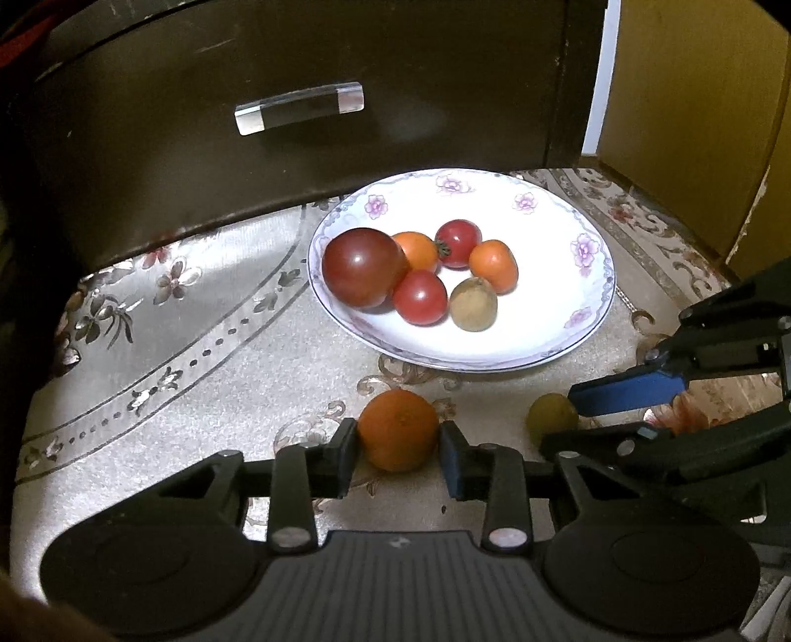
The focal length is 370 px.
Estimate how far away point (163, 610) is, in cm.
3.4
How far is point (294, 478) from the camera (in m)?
0.086
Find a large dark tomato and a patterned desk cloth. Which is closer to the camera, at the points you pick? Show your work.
Large dark tomato: pixel (364, 263), depth ~ 17.4 cm
Patterned desk cloth: pixel (193, 348), depth ~ 20.2 cm
Depths: 17.4 < 20.2
Answer: large dark tomato
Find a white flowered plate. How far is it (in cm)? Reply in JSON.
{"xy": [561, 297], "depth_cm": 20.3}
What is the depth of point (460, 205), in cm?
25.9
